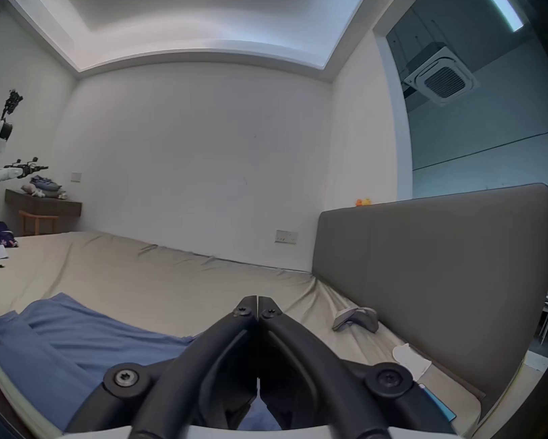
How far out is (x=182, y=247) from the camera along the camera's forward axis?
1.391 meters

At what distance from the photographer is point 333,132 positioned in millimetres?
1534

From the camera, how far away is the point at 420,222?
0.527m

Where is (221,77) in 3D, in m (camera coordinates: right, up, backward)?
(-0.469, 1.340, -1.438)

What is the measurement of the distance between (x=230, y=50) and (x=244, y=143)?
3.270 feet

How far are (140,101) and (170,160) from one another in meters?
0.776

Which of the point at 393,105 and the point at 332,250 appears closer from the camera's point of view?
the point at 393,105

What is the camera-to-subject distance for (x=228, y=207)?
1.449 m

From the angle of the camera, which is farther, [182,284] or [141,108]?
[141,108]

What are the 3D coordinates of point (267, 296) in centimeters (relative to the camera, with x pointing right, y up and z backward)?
(-2.5, -35.5, -84.4)

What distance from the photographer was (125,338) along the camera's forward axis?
0.303 meters

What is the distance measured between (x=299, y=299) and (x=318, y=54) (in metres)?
2.097

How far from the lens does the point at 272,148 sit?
1505 millimetres

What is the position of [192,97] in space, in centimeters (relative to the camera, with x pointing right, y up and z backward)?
(-71.7, 111.3, -139.5)

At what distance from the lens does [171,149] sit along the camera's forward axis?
1.372 metres

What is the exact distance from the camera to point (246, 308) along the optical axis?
0.091 meters

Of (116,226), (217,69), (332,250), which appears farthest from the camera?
(217,69)

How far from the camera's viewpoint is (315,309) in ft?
2.455

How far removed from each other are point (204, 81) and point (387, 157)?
1662 mm

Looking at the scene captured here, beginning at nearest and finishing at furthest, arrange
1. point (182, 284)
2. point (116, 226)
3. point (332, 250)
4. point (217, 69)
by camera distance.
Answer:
point (182, 284) → point (332, 250) → point (116, 226) → point (217, 69)

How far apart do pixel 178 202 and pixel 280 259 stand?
0.939 metres

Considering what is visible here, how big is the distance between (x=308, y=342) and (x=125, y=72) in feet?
8.654

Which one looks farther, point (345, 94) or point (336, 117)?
point (336, 117)
